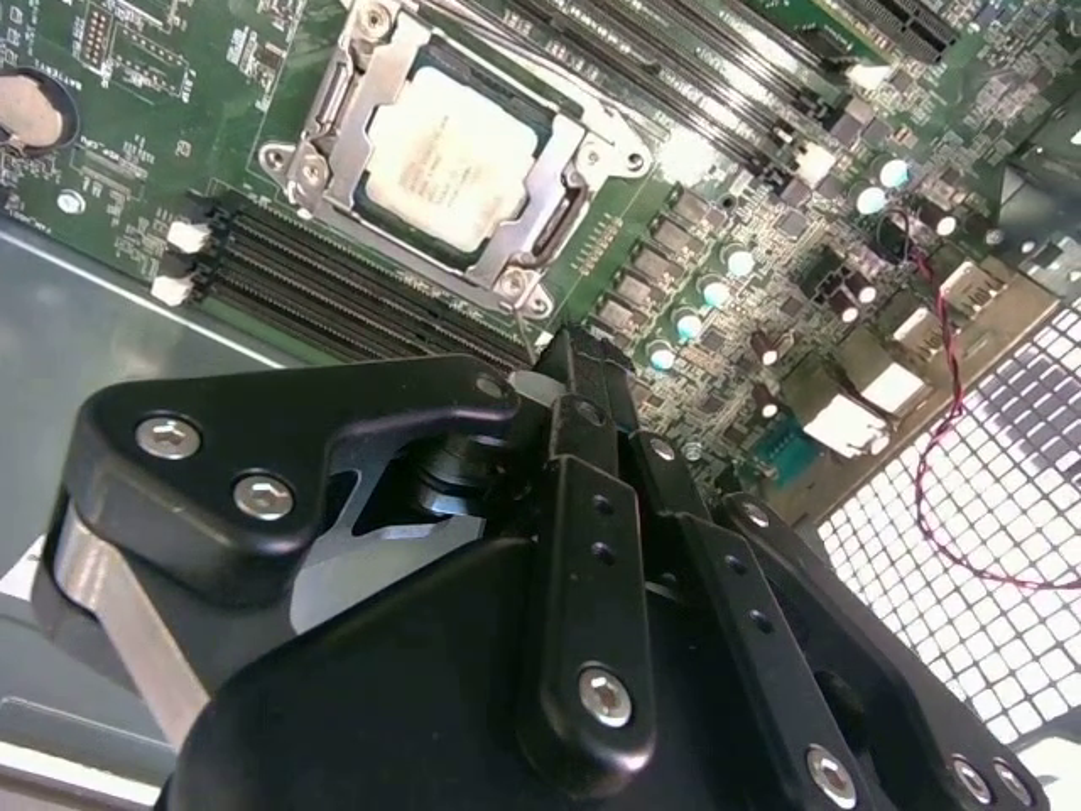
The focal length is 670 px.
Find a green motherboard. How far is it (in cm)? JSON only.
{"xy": [794, 125], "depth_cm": 18.8}
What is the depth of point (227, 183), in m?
0.208
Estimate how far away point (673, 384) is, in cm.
24.4
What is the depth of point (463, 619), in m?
0.072
